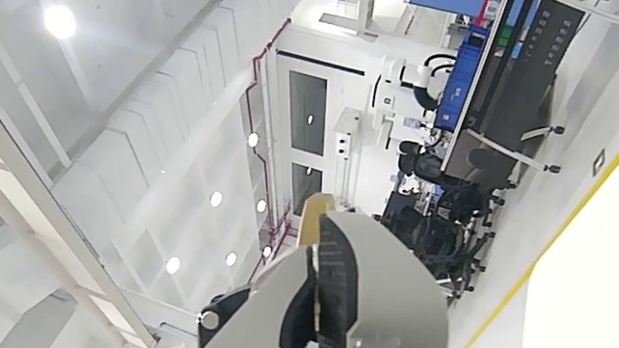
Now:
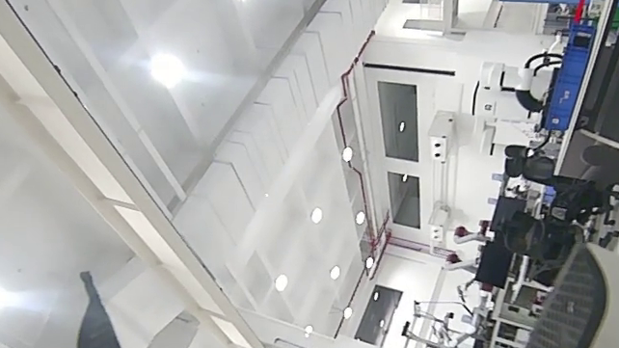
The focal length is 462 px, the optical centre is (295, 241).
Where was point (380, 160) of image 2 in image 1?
[285, 150]
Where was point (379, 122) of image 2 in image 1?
[287, 112]
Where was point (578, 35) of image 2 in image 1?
[473, 35]
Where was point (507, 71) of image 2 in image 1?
[407, 67]
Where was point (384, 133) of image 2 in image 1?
[291, 123]
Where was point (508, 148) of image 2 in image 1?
[403, 144]
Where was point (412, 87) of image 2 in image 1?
[322, 81]
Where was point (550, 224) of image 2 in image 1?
[434, 221]
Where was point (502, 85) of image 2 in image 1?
[402, 80]
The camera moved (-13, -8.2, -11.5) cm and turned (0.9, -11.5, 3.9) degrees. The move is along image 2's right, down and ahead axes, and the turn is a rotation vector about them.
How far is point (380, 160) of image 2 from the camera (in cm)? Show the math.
In image 1: (285, 150)
Lens distortion: small
Without the rotation = (285, 150) rotated by (-0.9, 11.5, -3.9) degrees = (372, 154)
Disparity in x = 372 - 380 = -8 px, too small to triangulate
Depth ≈ 745.0 cm
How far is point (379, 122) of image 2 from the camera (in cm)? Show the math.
In image 1: (287, 112)
Lens distortion: small
Without the rotation = (287, 112) rotated by (-0.9, 11.5, -3.9) degrees = (372, 116)
Disparity in x = 372 - 379 = -7 px, too small to triangulate
Depth ≈ 735.0 cm
